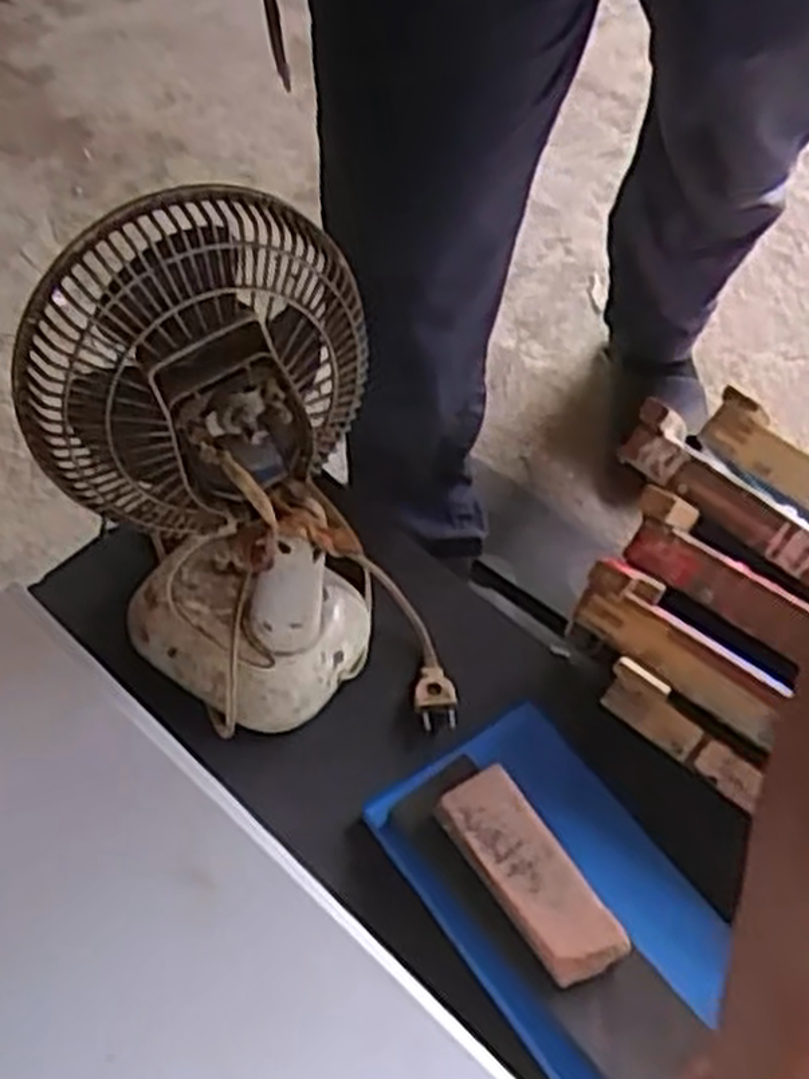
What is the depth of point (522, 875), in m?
0.656
